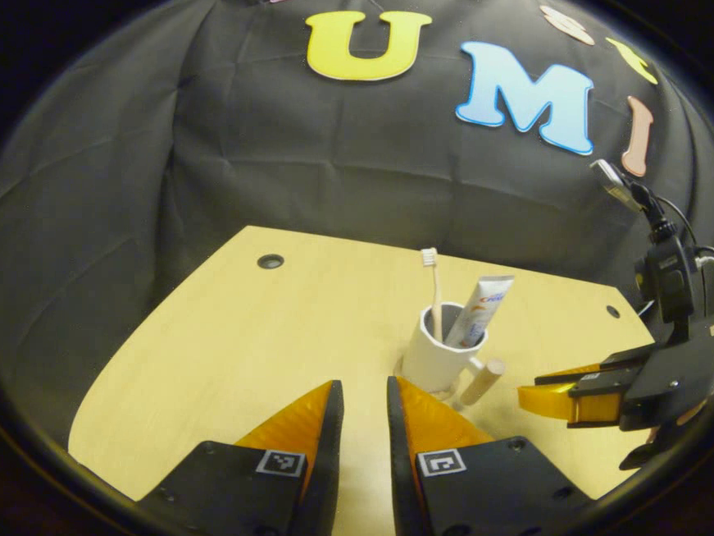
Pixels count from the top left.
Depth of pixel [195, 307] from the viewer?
0.400 m.
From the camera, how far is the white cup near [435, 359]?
0.253 m.
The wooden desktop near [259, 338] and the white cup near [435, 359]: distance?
0.257 m.
